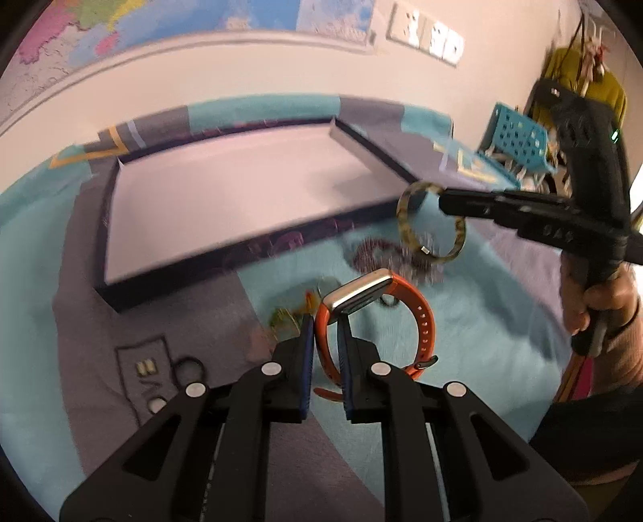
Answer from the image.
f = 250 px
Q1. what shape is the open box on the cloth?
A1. it's a shallow rectangle with low sides.

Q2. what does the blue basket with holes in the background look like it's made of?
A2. plastic

Q3. What is the depth value of the watch at (373, 317), in millimeters? No need to be exact.
A3. 162

Q4. What distance separates the blue perforated basket at (518, 140) from the camera, in millimeters? No need to be exact.
A4. 581

Q5. Could you figure out which of the point at (277, 384) and the point at (339, 295) is farther away?
A5. point at (339, 295)

Q6. For this image, is the point at (338, 310) less than 200 millimeters away from the camera?
A6. Yep.

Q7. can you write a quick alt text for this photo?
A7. a black gripper holds a smartwatch with an orange band over a cloth-covered surface, next to an open box and some jewelry.

